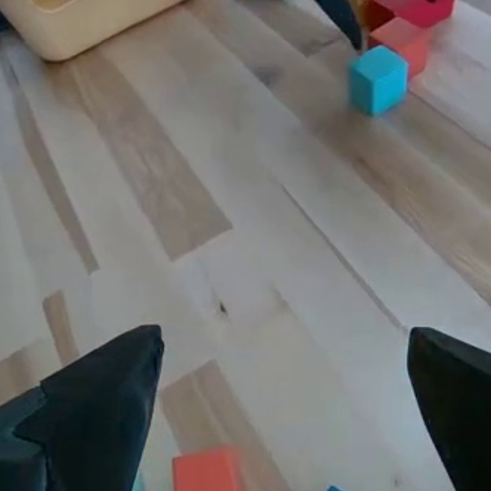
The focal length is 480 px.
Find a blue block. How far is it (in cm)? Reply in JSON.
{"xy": [379, 68], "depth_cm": 32.7}
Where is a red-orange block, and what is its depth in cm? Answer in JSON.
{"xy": [400, 36], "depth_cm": 34.7}
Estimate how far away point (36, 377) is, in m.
0.289
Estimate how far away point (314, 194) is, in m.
0.319
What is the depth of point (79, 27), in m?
0.452
